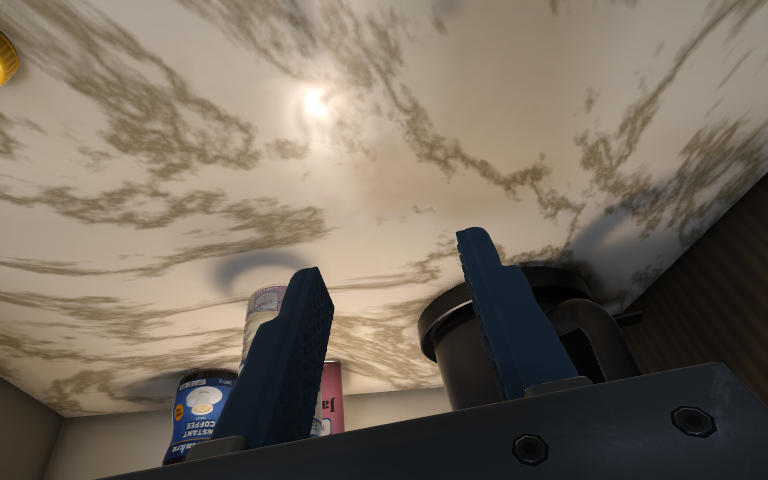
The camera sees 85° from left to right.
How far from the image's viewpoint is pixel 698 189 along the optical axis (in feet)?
1.067

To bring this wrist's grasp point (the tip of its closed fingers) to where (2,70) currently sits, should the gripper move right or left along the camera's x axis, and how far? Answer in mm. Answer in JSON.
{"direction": "left", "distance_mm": 174}

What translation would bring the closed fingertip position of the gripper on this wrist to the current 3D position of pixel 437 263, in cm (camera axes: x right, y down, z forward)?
(4.4, 0.9, 20.9)

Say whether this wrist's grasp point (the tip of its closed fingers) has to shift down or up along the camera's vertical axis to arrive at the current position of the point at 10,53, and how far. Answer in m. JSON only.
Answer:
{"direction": "up", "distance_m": 0.096}

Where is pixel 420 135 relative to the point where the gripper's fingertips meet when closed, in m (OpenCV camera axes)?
(0.019, -0.076, 0.102)

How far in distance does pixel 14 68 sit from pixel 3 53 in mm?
10

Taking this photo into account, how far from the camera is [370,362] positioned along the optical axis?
1.670ft

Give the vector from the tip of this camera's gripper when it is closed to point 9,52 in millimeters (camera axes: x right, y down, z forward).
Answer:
(-172, -96, 35)

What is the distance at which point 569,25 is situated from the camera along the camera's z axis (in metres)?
0.213

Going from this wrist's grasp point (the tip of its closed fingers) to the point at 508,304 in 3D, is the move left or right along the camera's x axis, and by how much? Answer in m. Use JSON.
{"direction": "right", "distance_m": 0.028}

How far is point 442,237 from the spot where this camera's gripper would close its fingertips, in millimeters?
187

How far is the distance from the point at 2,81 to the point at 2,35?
0.020 m

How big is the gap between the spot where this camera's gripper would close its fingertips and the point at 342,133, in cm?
12.4

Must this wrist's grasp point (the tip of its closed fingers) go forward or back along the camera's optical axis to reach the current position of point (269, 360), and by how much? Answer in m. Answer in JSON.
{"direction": "back", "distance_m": 0.044}

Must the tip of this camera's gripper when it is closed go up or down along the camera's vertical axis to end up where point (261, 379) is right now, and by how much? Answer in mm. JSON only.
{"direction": "down", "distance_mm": 23}

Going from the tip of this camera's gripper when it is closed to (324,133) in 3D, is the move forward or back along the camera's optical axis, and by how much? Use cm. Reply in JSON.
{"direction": "forward", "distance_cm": 9.3}

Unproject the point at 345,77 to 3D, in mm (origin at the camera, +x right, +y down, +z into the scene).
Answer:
(-20, -86, 221)

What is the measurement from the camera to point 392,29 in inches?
8.06

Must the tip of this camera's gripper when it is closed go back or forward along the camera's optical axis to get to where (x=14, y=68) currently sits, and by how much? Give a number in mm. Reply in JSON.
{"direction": "forward", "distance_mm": 41}
